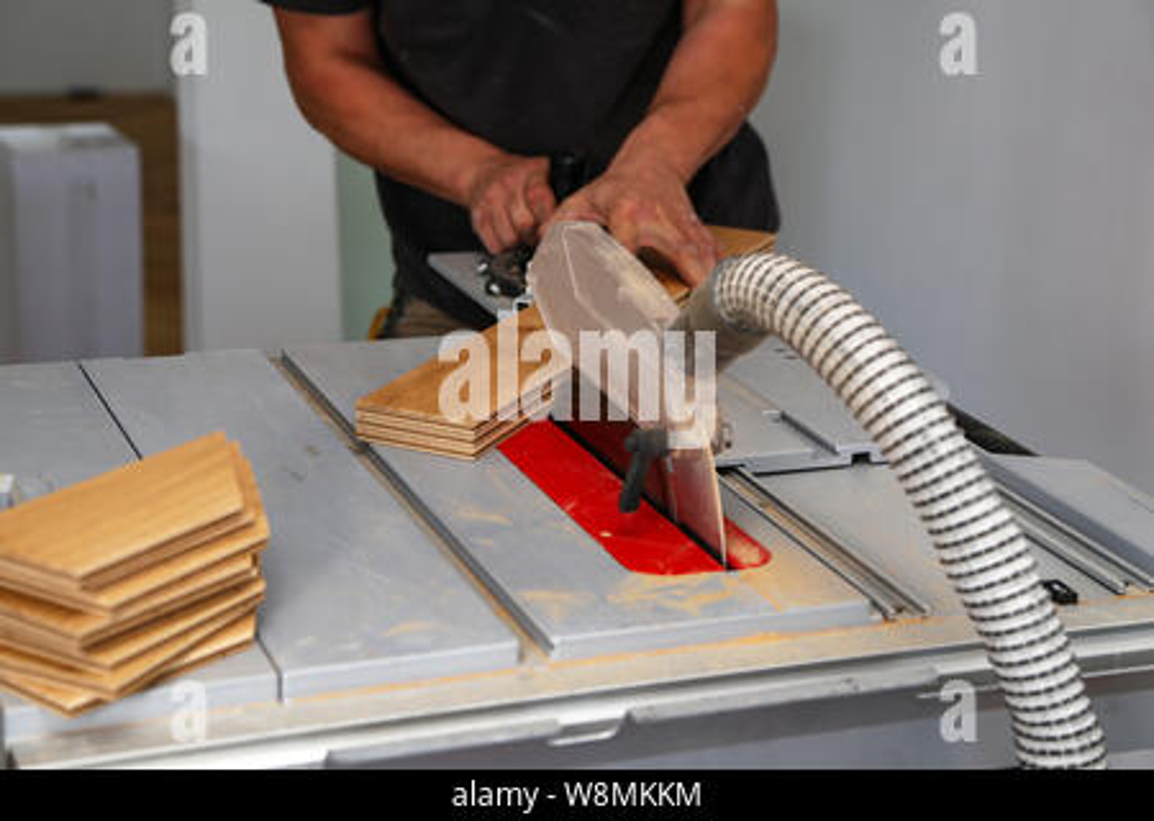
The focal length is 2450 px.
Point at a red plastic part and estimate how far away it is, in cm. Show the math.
Position in the image: (603, 511)
Edges: (506, 440), (755, 565)
Size in the image = √((755 − 506)² + (565 − 440)²) = 279 px
True size ≈ 26.5 cm
Depth = focal length × true size ÷ size in the image = 2450 × 26.5 ÷ 279 = 232.7 cm
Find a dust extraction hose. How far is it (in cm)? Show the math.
Position in the image: (927, 481)
Edges: (757, 255), (1101, 763)
Size in the image = √((1101 − 757)² + (763 − 255)²) = 614 px
True size ≈ 48.6 cm
Depth = focal length × true size ÷ size in the image = 2450 × 48.6 ÷ 614 = 193.9 cm
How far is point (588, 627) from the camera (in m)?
2.06
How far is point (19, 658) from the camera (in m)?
1.99
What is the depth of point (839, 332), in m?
1.98
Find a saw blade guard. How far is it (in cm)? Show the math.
Position in the image: (621, 324)
Edges: (550, 229), (706, 445)
Size in the image = √((706 − 550)² + (445 − 229)²) = 266 px
True size ≈ 25.4 cm
Depth = focal length × true size ÷ size in the image = 2450 × 25.4 ÷ 266 = 233.9 cm
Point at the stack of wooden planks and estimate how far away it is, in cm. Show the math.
Position in the image: (506, 396)
Edges: (362, 437), (773, 237)
Size in the image = √((773 − 362)² + (437 − 237)²) = 457 px
True size ≈ 45.8 cm
Depth = focal length × true size ÷ size in the image = 2450 × 45.8 ÷ 457 = 245.5 cm
